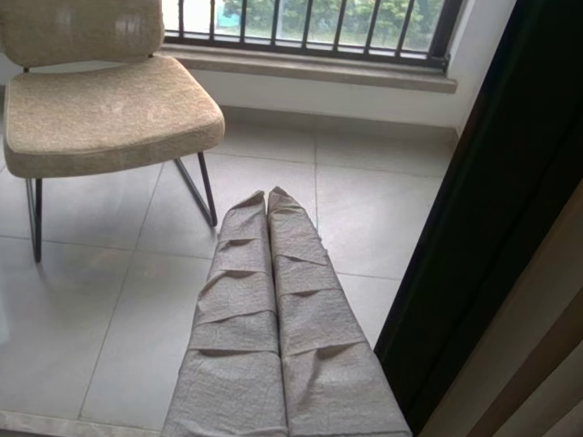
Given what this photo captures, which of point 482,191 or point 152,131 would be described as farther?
point 152,131

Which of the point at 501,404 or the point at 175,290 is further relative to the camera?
the point at 175,290

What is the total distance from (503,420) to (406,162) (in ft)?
4.50

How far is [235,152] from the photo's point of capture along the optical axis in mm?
1909

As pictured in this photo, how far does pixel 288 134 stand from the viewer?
2019 mm

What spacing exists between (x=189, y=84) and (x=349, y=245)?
2.225 ft

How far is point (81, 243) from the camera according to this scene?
1.53 metres

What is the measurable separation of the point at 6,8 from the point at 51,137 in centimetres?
44.0

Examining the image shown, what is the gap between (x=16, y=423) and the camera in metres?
1.13

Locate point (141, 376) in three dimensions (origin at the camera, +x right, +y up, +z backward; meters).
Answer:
(-0.364, -0.390, -1.253)

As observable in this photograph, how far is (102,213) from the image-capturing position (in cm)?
163.1

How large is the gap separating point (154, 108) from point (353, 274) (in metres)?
0.74

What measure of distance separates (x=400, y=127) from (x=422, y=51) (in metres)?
0.27

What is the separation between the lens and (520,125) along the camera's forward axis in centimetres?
52.5

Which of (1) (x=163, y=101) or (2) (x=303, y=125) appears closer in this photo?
(1) (x=163, y=101)

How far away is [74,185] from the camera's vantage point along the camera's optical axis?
1692 millimetres

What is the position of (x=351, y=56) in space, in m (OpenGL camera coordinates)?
(0.216, 0.580, -1.973)

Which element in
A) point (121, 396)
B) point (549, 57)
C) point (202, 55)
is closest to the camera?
point (549, 57)

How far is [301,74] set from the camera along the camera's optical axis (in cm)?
192.5

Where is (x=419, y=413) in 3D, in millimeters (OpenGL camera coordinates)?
(188, -289, -800)

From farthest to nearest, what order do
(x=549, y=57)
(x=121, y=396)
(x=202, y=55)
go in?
(x=202, y=55) > (x=121, y=396) > (x=549, y=57)

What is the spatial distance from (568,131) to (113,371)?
1102 millimetres

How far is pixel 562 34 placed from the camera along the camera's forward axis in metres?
0.48
